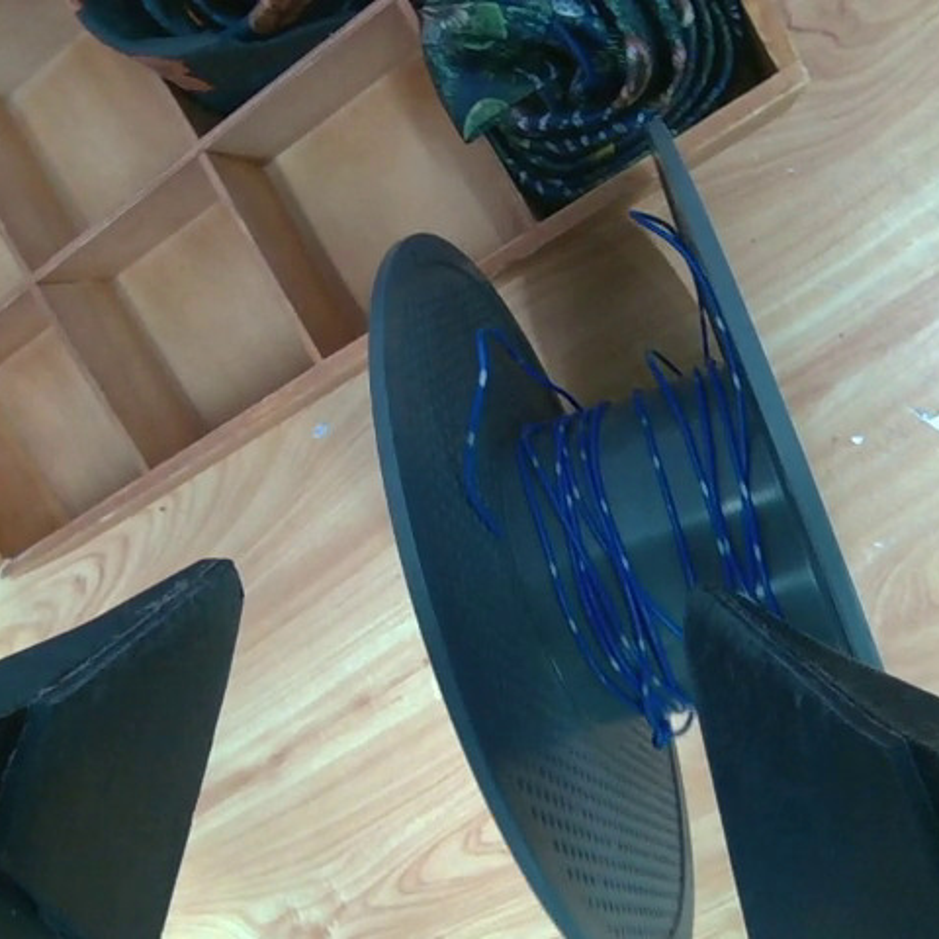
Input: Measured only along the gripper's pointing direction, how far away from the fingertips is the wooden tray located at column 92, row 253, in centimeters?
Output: 18 centimeters
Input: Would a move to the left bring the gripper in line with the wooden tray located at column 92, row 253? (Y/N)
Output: Y
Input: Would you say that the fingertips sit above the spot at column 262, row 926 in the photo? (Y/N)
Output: Y
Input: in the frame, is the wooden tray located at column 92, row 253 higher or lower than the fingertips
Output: higher
